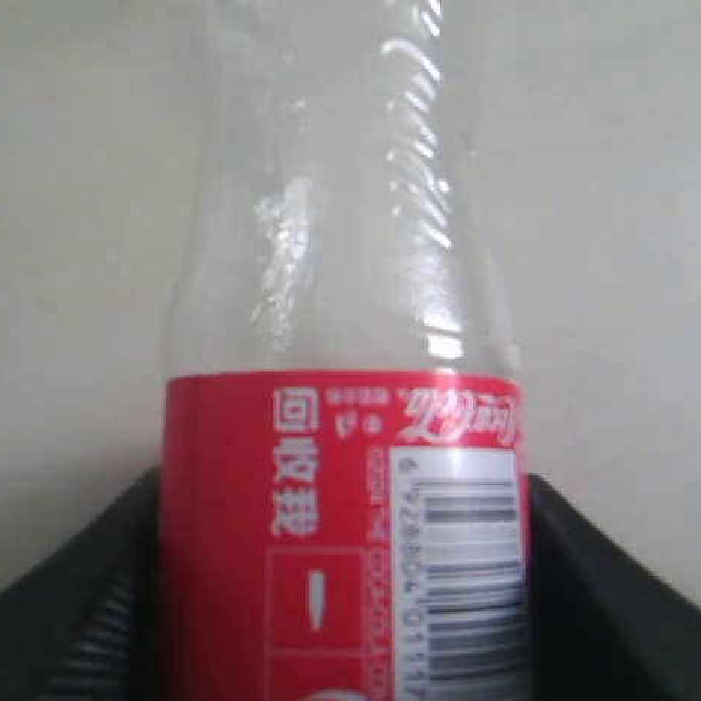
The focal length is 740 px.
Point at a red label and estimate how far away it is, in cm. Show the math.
Pixel: (344, 508)
Edge pixels: (163, 547), (526, 547)
Apparent span = 526 - 163 = 363 px
True span ~ 4.4 cm
Distance from the camera = focal length * true span / apparent span = 740 * 4.4 / 363 = 9.0 cm
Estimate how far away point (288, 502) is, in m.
0.082
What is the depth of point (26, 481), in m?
0.152
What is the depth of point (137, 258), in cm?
16.8
